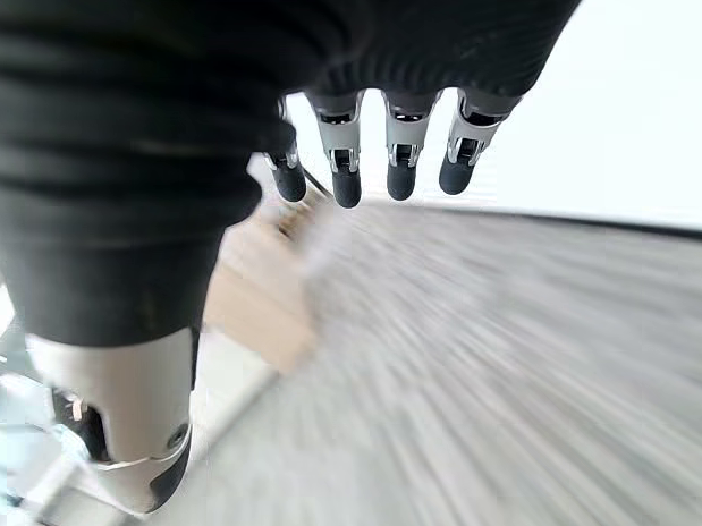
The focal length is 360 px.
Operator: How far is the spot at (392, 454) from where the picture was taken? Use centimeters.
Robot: It's about 100.9 centimeters away.
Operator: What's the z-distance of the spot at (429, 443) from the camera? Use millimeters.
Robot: Approximately 947 millimeters.
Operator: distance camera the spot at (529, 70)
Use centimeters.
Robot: Around 7.4 centimeters.
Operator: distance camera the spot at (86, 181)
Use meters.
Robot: 0.042 meters or so.
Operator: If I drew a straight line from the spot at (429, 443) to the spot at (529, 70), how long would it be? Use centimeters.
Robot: approx 103.3 centimeters
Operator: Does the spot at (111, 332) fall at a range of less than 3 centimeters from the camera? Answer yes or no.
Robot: No.
